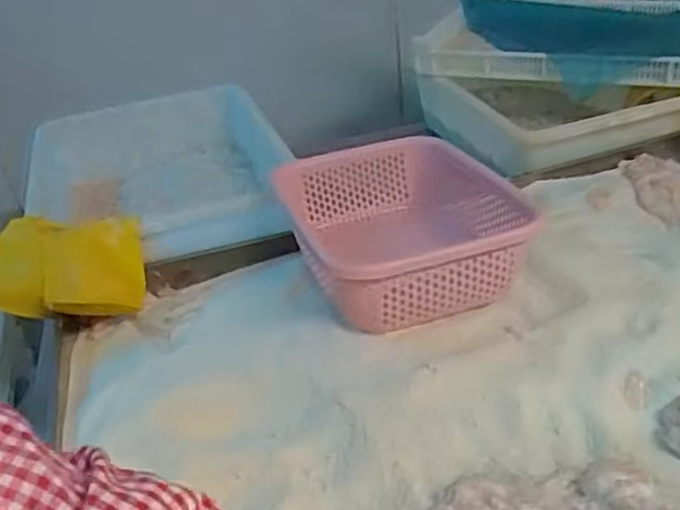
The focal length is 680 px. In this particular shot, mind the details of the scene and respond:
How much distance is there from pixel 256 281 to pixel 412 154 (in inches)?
9.73

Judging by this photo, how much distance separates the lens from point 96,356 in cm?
78.0

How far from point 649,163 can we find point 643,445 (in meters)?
0.514

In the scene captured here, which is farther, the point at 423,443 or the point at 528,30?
the point at 528,30

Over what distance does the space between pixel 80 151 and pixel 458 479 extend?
75.8 cm

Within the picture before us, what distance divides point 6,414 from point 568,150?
2.722ft

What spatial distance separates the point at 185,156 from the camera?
104.3cm

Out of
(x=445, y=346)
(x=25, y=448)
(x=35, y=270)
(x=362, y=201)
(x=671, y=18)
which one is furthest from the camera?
(x=671, y=18)

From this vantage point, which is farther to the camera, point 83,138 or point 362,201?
point 83,138

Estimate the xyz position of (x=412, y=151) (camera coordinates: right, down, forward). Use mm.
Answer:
(90, -129, 836)

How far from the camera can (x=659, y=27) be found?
3.767 feet

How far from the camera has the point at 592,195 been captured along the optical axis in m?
0.902

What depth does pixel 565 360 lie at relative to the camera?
2.139 feet

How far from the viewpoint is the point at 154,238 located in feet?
2.704

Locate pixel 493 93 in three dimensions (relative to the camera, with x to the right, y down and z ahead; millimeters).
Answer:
(272, -285, 1188)

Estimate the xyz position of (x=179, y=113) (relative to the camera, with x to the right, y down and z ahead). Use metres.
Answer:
(-0.236, -0.209, 0.996)

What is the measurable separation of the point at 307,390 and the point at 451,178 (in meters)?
0.350

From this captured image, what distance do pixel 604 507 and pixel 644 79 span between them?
0.754 m

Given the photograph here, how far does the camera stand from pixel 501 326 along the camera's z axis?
2.285ft

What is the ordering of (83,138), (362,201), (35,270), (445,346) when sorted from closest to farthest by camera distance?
(445,346) < (35,270) < (362,201) < (83,138)

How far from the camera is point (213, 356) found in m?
0.708

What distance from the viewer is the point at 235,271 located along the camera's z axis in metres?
0.854

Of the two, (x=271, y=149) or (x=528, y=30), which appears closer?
(x=271, y=149)
